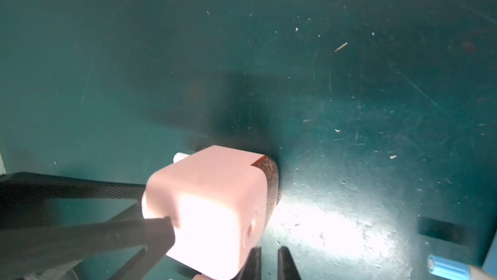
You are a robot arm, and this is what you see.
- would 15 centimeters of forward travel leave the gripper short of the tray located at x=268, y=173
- no
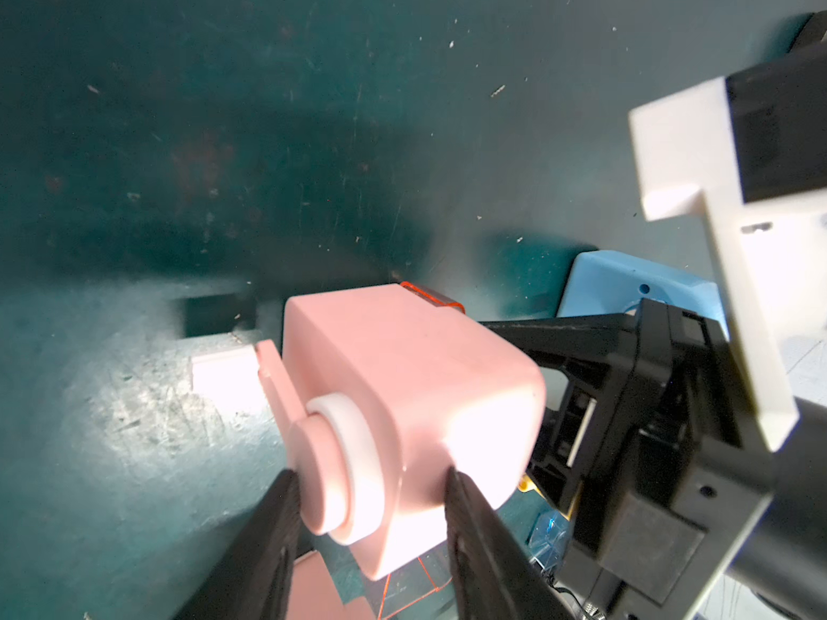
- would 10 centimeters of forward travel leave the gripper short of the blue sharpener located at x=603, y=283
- yes
